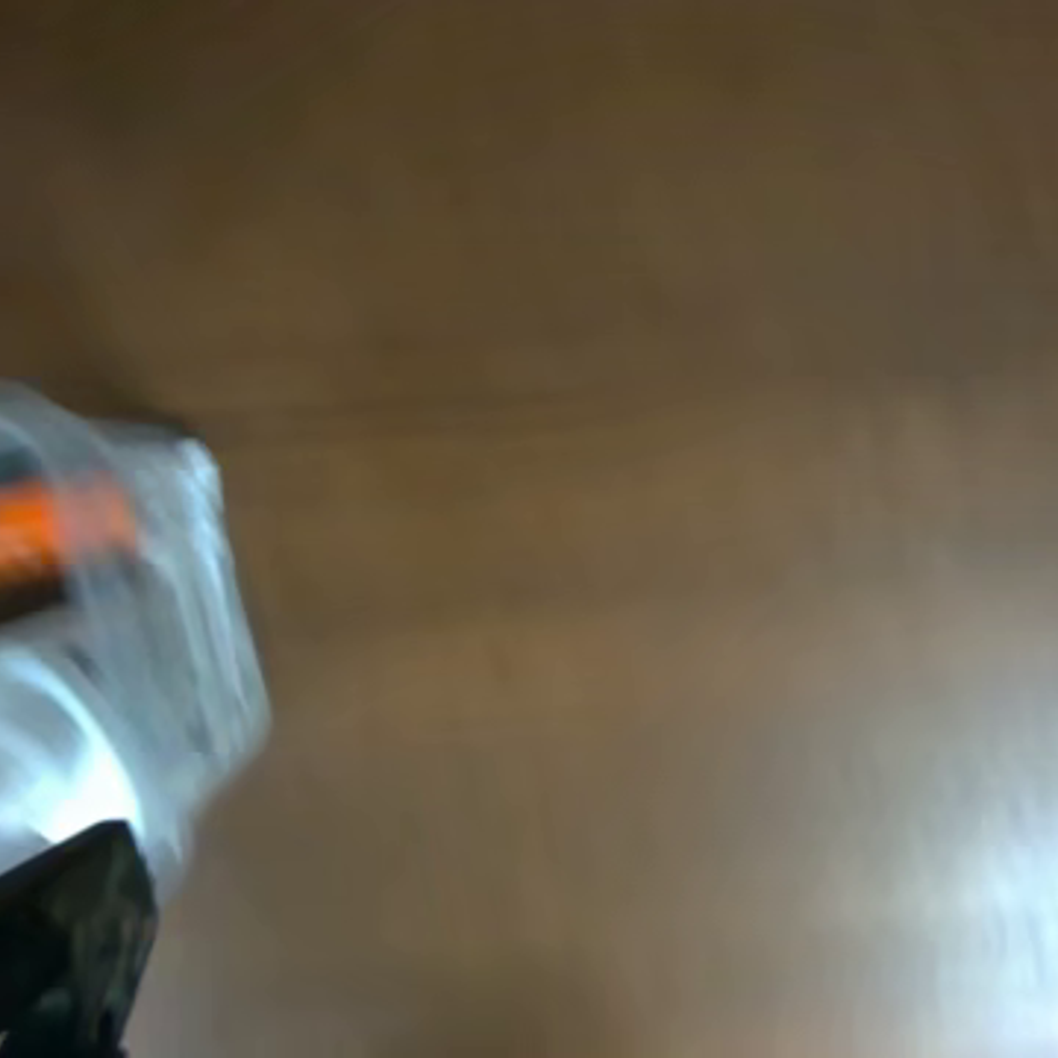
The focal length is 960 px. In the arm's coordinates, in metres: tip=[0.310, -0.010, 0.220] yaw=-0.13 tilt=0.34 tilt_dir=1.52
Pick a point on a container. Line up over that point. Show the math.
Container: pixel (139, 692)
Where the gripper would land: (621, 565)
Offset right in the picture ≈ -0.121 m
Offset up in the picture ≈ -0.021 m
Picture right, in the arm's axes = (cos(yaw), sin(yaw)) = (cos(-0.13), sin(-0.13)) = (0.992, -0.130)
Picture up, in the arm's axes = (-sin(yaw), cos(yaw)) = (0.130, 0.992)
Move = offset right × picture right + offset up × picture up = -0.121 × (0.992, -0.130) + (-0.021) × (0.130, 0.992) = (-0.123, -0.005) m
Goal = tip + move = (0.310, -0.010) + (-0.123, -0.005) = (0.187, -0.015) m
Distance to move = √((-0.123)² + (-0.005)²) = 0.123 m
Lined up to begin with (within 0.02 m)? 0.123 ≥ 0.02, so no
